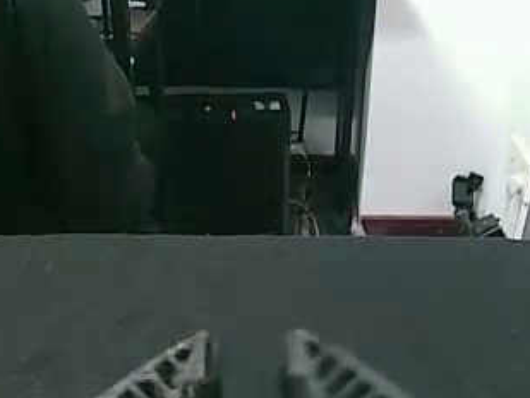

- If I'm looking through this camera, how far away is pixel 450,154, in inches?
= 62.6
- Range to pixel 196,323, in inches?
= 14.5
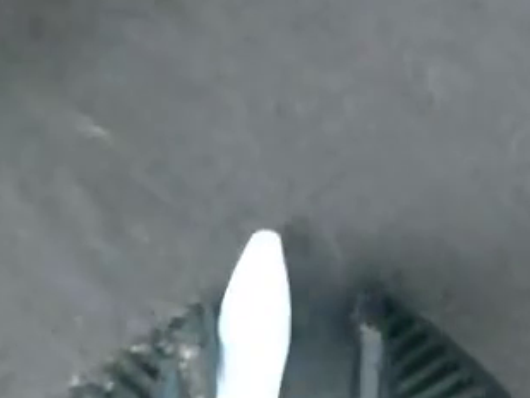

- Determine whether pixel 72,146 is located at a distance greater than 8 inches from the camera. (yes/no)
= no
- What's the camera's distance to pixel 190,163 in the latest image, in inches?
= 4.6
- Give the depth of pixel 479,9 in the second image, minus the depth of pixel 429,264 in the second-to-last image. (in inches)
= -11.8
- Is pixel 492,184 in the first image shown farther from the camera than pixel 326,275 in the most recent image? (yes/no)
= yes
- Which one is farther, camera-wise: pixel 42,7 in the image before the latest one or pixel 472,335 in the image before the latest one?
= pixel 42,7 in the image before the latest one
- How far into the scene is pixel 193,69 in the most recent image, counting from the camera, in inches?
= 4.3
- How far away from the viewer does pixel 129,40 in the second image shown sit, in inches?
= 4.3
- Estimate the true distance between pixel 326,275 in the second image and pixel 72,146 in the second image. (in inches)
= 1.7
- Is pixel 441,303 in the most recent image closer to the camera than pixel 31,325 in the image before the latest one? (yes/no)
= yes
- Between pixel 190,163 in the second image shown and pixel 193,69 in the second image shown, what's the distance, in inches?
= 0.6
